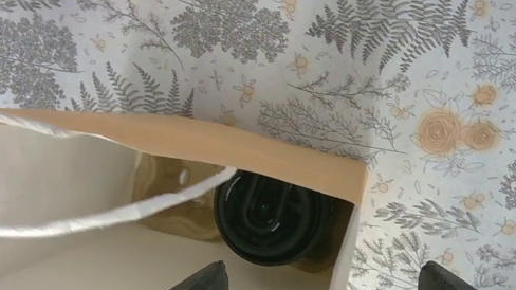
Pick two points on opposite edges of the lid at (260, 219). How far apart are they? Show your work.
True size ≈ 8.3 cm
Edges: (215, 206), (319, 237)
Size in pixels = √((319 − 215)² + (237 − 206)²) = 109 px
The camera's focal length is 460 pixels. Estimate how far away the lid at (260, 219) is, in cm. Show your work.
Distance = focal length × true size ÷ size in pixels = 460 × 8.3 ÷ 109 = 35.0 cm
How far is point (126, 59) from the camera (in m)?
0.477
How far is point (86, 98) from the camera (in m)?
0.489
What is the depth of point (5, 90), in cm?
49.6
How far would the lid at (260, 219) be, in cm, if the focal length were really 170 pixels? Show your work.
Distance = focal length × true size ÷ size in pixels = 170 × 8.3 ÷ 109 = 12.9 cm
